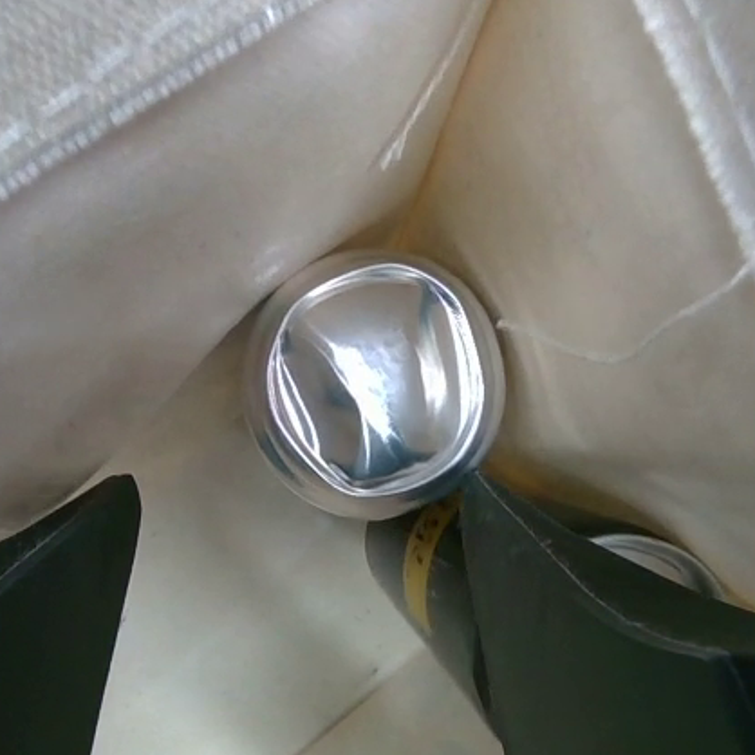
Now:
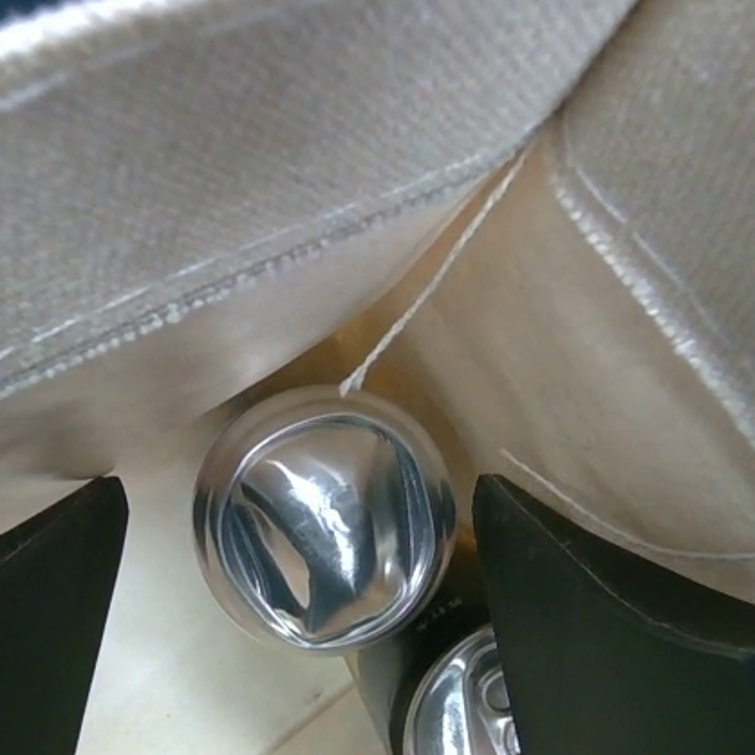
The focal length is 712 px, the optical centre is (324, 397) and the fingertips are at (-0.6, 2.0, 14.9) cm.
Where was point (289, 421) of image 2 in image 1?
[331, 275]
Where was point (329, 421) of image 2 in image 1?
[372, 275]
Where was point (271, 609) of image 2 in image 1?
[325, 463]
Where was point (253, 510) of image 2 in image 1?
[301, 362]
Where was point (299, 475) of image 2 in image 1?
[346, 323]
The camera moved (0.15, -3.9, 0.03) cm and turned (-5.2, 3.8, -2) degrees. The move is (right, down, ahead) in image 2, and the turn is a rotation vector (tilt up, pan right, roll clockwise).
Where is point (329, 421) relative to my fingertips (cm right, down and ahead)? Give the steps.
In image 1: (372, 275)
Lens distortion: small
Without the rotation = (372, 275) rotated by (5.2, -3.8, 2) degrees = (331, 209)
Disparity in y = 209 − 421 = -212 px
Pixels from centre = 209 − 397 = -188 px
Depth = (focal length × move down − pixels from centre × move ahead) / disparity = (712 × (-3.9) − (-188) × 0.03) / (-212) = (-2776.8 − (-5.64)) / (-212) = -2771.16 / (-212) = 13.1 cm
Right of the camera = (x − centre x) × depth / focal length = (329 − 324) × 13.1 / 712 = 0.1 cm
Down from the camera = (y − centre y) × depth / focal length = (421 − 397) × 13.1 / 712 = 0.4 cm
Offset = (right, down, depth) − fingertips = (0.1, 0.4, 13.1) − (-0.6, 2.0, 14.9) = (0.7, -1.6, -1.8) cm
Would the fingertips close on that exact spot? no
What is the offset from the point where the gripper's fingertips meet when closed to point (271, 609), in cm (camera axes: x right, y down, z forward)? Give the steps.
In image 1: (325, 463)
Lens distortion: small
Without the rotation = (325, 463) rotated by (5.2, -3.8, 2) degrees = (277, 397)
Disparity in y = 397 − 609 = -212 px
Pixels from centre = 397 − 397 = 0 px
Depth = (focal length × move down − pixels from centre × move ahead) / disparity = (712 × (-3.9) − 0 × 0.03) / (-212) = (-2776.8 − 0) / (-212) = -2776.8 / (-212) = 13.1 cm
Right of the camera = (x − centre x) × depth / focal length = (271 − 324) × 13.1 / 712 = -1.0 cm
Down from the camera = (y − centre y) × depth / focal length = (609 − 397) × 13.1 / 712 = 3.9 cm
Offset = (right, down, depth) − fingertips = (-1.0, 3.9, 13.1) − (-0.6, 2.0, 14.9) = (-0.4, 1.9, -1.8) cm
Would the fingertips close on that exact spot? maybe
